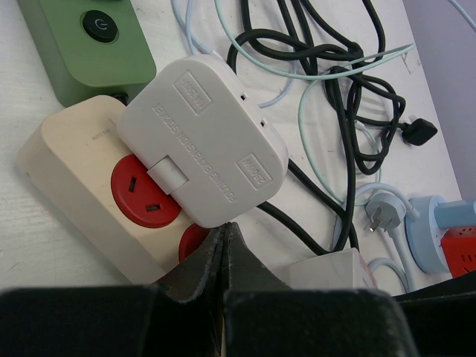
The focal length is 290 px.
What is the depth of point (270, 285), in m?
0.075
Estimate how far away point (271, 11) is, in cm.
28.2
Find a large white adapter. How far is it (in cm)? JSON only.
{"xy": [204, 142], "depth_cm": 11.0}
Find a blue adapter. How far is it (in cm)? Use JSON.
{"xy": [439, 232], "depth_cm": 36.0}
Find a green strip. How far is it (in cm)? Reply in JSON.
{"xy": [89, 41], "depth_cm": 13.6}
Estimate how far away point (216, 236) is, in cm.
12.4
